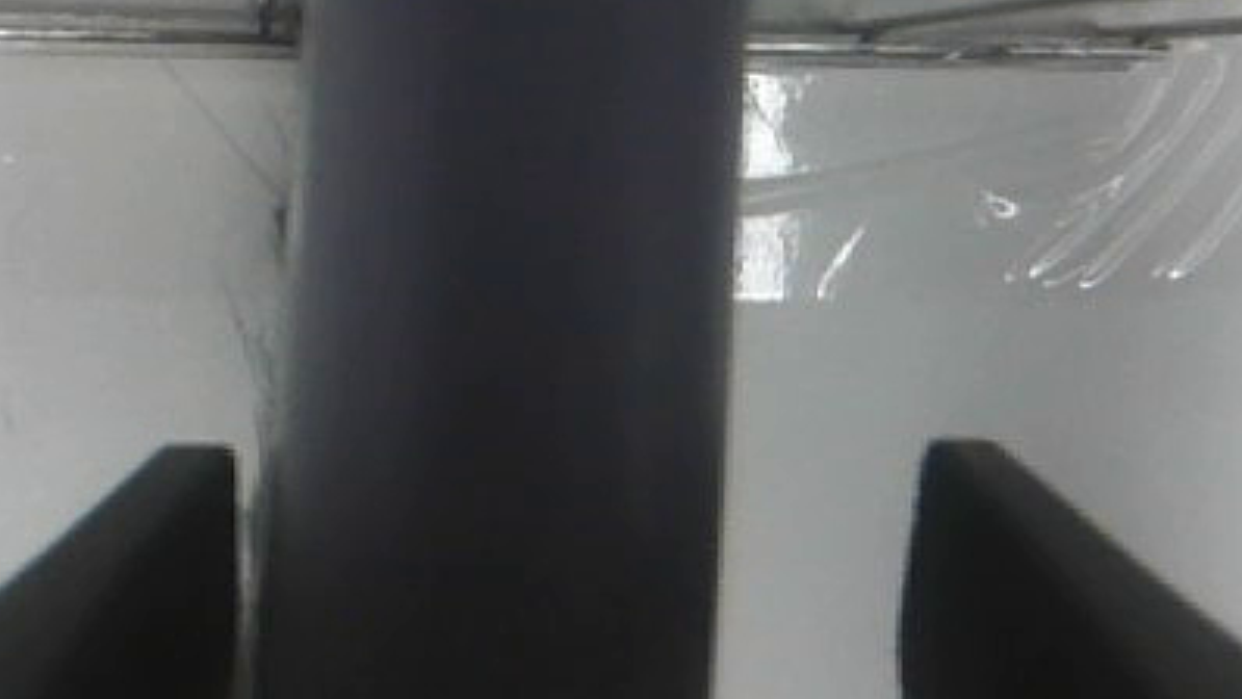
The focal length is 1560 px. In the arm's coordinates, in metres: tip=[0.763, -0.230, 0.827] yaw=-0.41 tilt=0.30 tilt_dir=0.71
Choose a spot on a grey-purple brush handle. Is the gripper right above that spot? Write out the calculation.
Grey-purple brush handle: pixel (513, 23)
Where the gripper would land: (577, 560)
Error right in the picture ≈ -0.008 m
Error up in the picture ≈ 0.041 m
Picture right, in the arm's axes = (cos(yaw), sin(yaw)) = (cos(-0.41), sin(-0.41)) = (0.917, -0.399)
Picture up, in the arm's axes = (-sin(yaw), cos(yaw)) = (0.399, 0.917)
Move = error right · picture right + error up · picture up = -0.008 · (0.917, -0.399) + 0.041 · (0.399, 0.917) = (0.009, 0.041) m
Goal = tip + move = (0.763, -0.230) + (0.009, 0.041) = (0.772, -0.189) m
Distance to move = √(0.009² + 0.041²) = 0.042 m
Lined up (within 0.02 m)? 0.042 ≥ 0.02, so no
